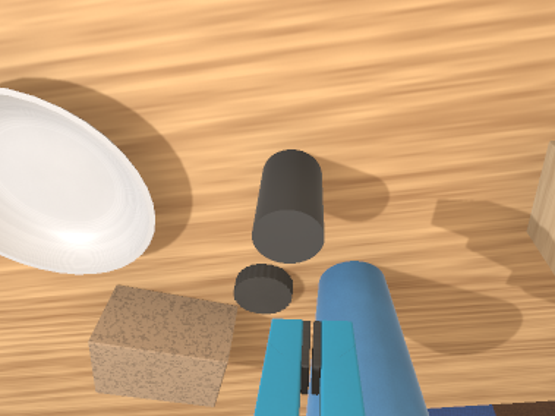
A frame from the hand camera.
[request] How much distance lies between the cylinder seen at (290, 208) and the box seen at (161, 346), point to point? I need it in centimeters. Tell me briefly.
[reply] Best guess: 14.6cm.
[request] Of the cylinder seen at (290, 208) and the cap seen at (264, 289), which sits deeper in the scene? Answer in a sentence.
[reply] I'd go with the cap.
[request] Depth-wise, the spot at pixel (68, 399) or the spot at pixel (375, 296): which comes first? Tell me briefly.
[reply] Looks like the spot at pixel (375, 296).
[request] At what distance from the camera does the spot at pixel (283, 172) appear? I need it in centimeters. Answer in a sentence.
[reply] It's about 18.2cm away.
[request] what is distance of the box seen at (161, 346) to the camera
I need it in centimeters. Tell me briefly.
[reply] About 24.5cm.
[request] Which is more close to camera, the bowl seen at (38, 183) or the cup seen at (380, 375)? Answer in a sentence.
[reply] It's the cup.
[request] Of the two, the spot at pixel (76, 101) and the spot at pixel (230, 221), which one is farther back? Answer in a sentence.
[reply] The spot at pixel (230, 221), it's more distant.
